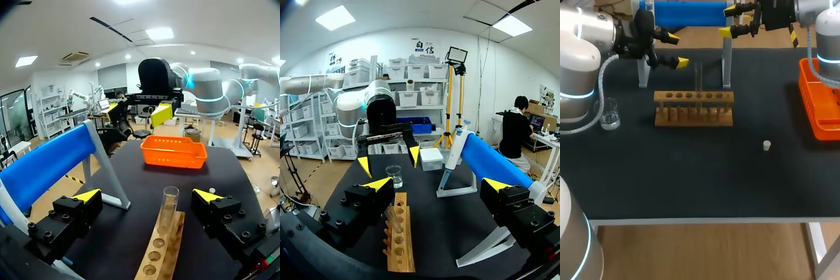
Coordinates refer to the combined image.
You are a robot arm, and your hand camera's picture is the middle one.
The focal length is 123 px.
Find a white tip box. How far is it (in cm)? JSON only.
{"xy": [431, 157], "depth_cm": 60.6}
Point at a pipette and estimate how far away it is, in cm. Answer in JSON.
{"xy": [457, 148], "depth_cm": 32.2}
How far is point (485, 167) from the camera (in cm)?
22.0
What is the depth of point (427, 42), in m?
1.91
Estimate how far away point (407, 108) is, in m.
1.75
